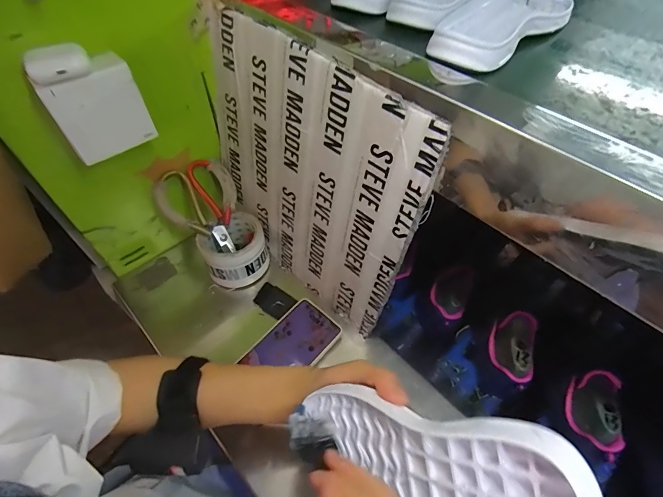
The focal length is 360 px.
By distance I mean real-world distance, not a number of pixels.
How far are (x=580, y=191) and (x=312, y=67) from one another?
0.46 meters

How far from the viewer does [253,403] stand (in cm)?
33.7

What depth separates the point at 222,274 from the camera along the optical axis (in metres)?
0.54

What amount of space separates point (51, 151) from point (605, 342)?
30.95 inches

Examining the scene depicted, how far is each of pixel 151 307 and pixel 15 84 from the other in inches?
15.91

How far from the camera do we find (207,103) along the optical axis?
1.671ft

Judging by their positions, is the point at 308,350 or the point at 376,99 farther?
the point at 308,350

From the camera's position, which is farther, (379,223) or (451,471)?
(379,223)

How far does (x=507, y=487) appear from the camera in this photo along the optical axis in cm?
22.2

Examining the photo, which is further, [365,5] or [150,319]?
[150,319]

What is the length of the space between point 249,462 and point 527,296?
486 mm

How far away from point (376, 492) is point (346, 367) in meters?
0.10

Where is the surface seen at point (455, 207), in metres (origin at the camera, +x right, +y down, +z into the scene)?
(0.198, -0.065, 0.573)

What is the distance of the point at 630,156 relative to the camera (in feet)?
0.75

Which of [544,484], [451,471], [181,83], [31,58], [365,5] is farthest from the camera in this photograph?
[181,83]

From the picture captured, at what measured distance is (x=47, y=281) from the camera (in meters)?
0.59

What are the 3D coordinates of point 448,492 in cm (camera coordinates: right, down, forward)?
(8.0, 16.6, 24.4)

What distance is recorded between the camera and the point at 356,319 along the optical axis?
0.51 metres

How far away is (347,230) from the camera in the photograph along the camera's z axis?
1.383 feet

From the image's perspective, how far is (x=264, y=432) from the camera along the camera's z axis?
17.33 inches

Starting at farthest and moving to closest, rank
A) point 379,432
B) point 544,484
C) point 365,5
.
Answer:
point 365,5
point 379,432
point 544,484

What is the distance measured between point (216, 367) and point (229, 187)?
297 millimetres

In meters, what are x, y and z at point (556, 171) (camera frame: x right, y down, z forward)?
(0.357, -0.122, 0.570)
